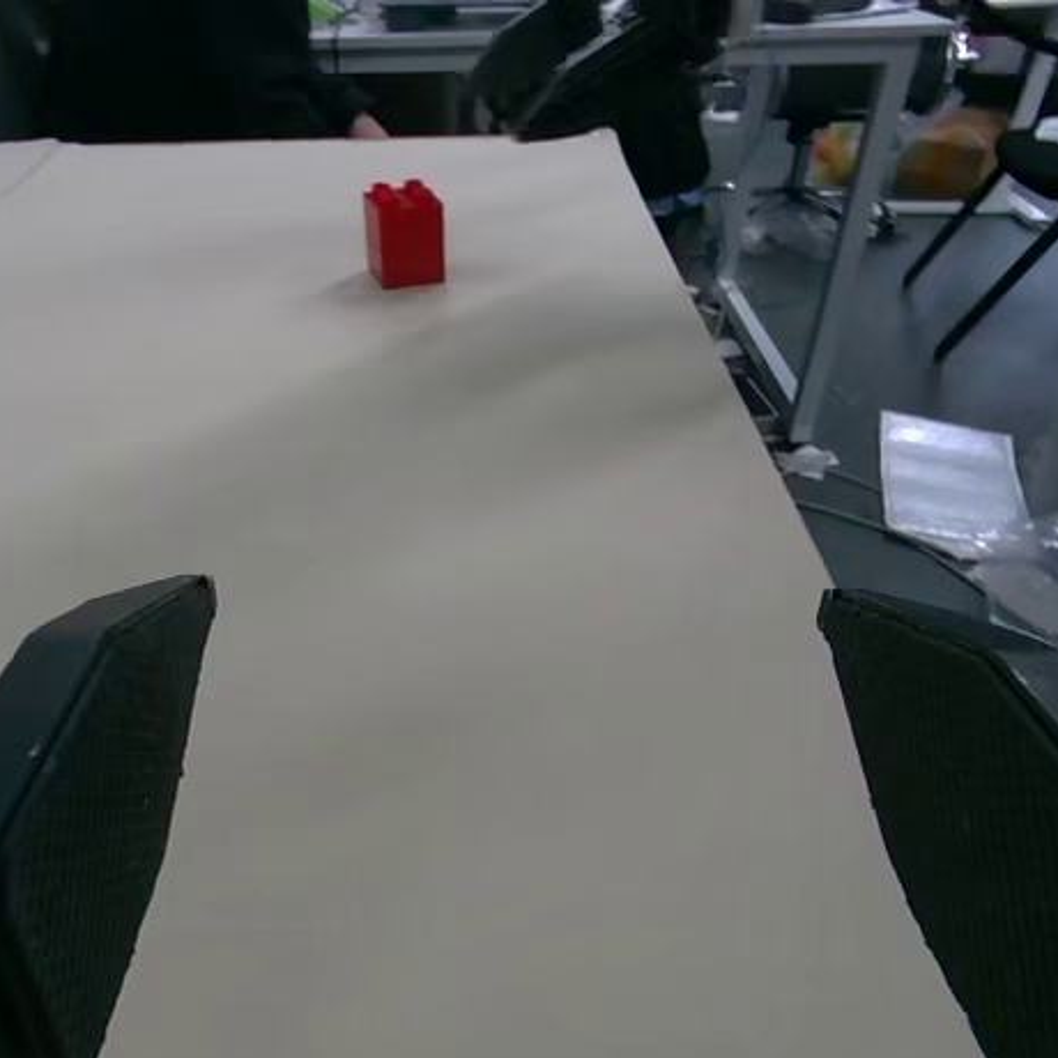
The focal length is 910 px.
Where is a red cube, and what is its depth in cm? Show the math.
Pixel: (401, 219)
Endpoints: (402, 188), (408, 286)
Size in the image = √((408 − 402)² + (286 − 188)²) = 98 px
Physical size ≈ 4.5 cm
Depth = focal length × physical size ÷ size in the image = 910 × 4.5 ÷ 98 = 41.8 cm
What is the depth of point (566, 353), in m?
0.38
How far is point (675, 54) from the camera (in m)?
0.32
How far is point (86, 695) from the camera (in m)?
0.07
